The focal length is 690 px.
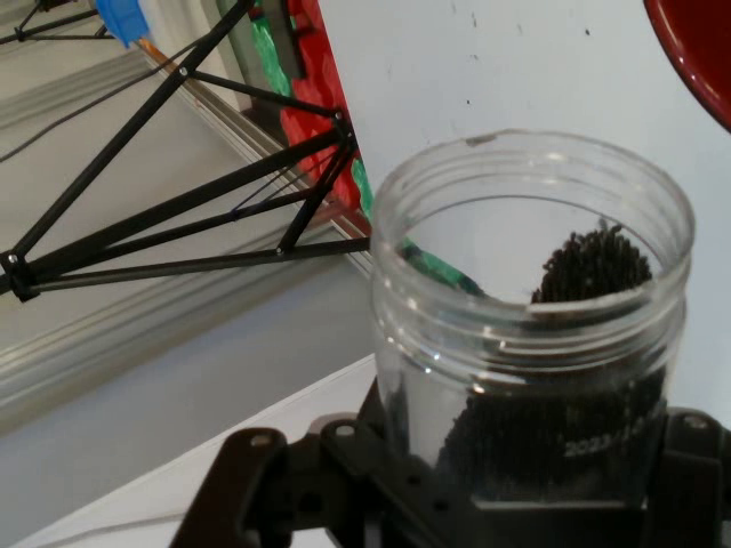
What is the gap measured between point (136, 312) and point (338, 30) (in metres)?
0.563

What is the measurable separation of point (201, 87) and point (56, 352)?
1023 millimetres

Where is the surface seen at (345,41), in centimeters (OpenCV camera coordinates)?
(-1.8, -21.8, 64.9)

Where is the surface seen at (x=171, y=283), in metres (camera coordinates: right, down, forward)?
(-0.292, 0.014, 1.048)

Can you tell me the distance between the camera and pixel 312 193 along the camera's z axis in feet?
2.731

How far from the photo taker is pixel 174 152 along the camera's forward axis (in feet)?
5.794

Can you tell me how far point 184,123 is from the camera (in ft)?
6.289

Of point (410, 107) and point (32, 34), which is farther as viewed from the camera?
point (32, 34)

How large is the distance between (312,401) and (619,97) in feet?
1.937

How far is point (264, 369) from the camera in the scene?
0.931 m

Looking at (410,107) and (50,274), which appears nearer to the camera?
(410,107)

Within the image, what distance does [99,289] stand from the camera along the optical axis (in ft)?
3.629

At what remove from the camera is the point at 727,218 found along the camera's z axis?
32.8cm

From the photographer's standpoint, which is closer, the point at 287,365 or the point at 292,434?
the point at 292,434

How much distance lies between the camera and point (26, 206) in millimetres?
1655

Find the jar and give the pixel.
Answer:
(531,330)

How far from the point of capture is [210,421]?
2.862ft

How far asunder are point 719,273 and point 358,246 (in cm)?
46.9
